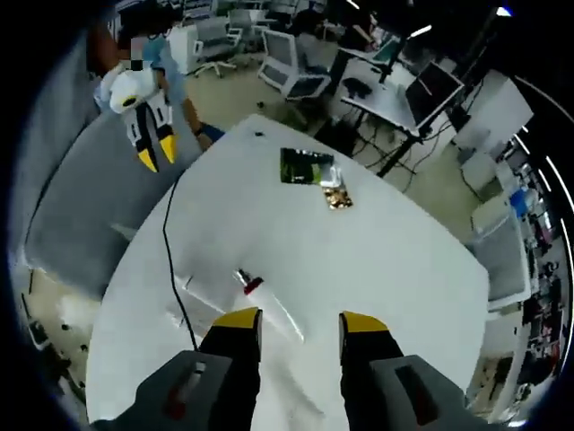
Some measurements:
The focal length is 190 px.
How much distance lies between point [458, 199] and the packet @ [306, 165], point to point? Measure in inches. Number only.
109.5
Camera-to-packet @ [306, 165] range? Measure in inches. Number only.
17.2
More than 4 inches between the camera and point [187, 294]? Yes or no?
yes
